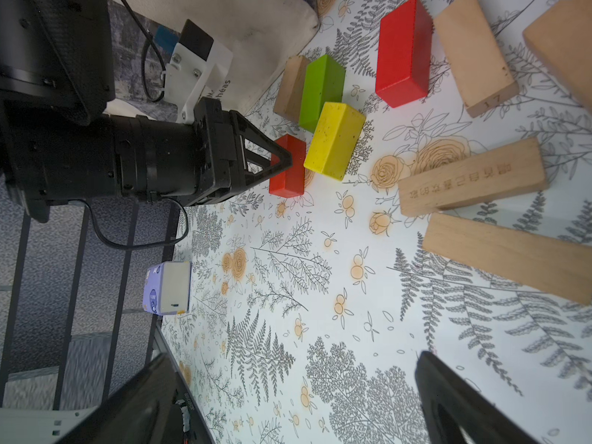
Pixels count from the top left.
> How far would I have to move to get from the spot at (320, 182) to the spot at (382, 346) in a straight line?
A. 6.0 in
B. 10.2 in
A. 6.0 in
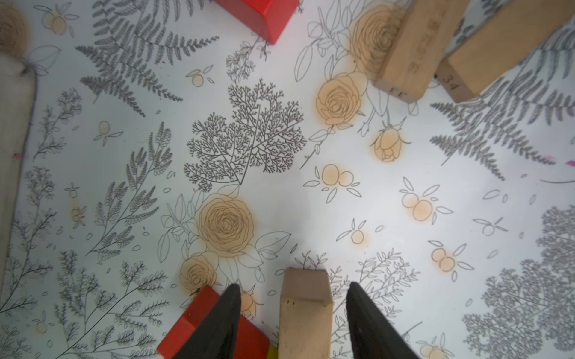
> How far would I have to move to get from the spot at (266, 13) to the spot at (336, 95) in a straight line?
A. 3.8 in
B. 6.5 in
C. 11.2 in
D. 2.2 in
D. 2.2 in
